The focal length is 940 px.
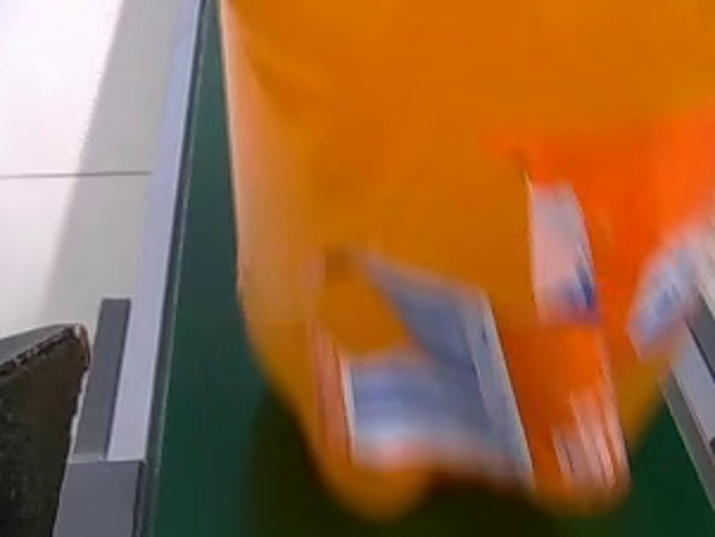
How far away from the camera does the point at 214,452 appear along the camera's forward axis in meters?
0.142

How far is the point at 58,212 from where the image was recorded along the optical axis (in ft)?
1.079

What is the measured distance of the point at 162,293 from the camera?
0.171m

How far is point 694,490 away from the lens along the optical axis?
0.136 m

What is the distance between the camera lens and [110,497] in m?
0.135

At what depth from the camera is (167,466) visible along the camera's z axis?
5.49 inches

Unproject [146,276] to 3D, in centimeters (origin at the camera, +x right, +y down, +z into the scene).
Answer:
(-4.0, 0.2, 17.6)

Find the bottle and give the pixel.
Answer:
(504,117)

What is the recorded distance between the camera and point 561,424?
4.27 inches

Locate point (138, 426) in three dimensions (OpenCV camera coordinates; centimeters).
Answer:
(-3.4, 2.5, 14.6)

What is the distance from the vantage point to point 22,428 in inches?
3.21
